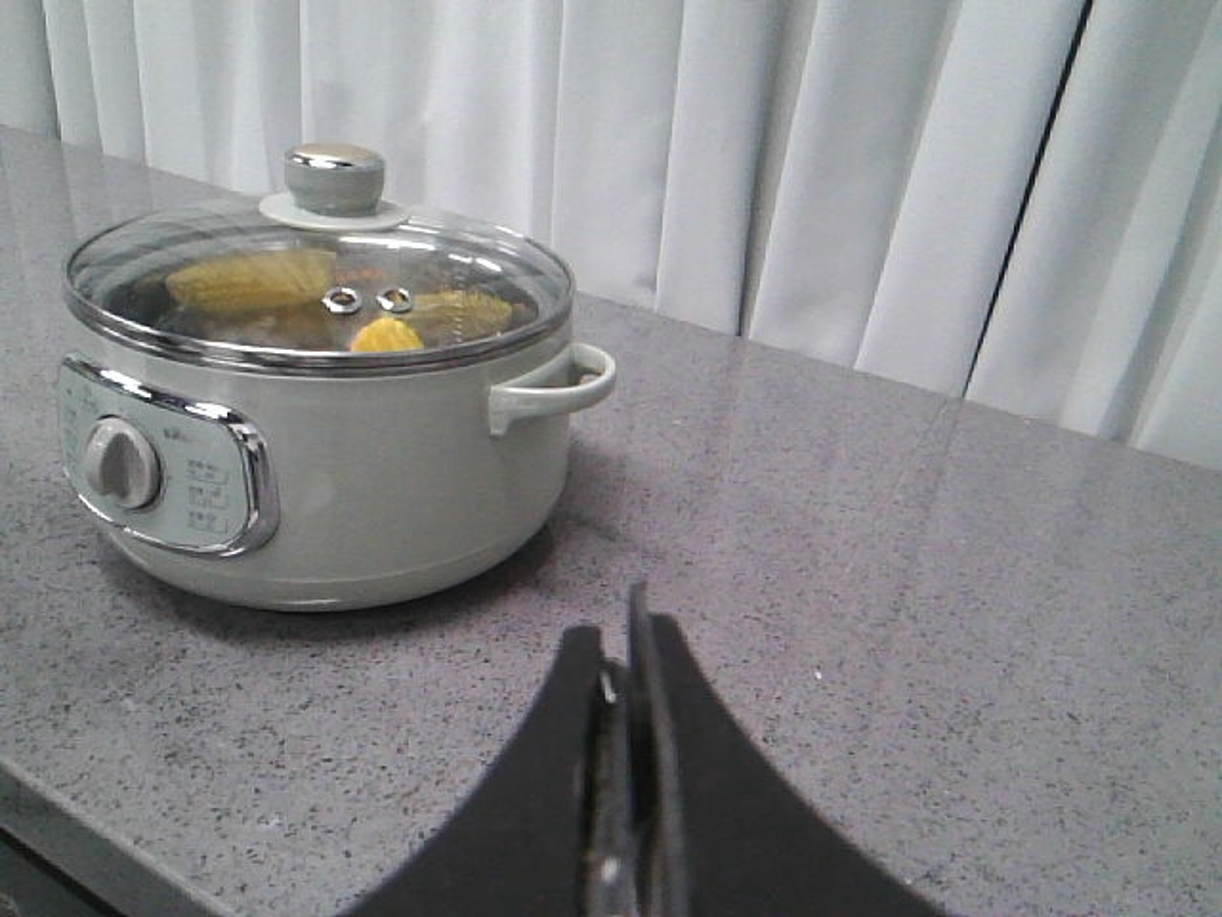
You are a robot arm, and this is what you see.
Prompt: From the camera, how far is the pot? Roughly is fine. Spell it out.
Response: thirty-seven centimetres

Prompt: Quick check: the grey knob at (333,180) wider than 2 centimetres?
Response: yes

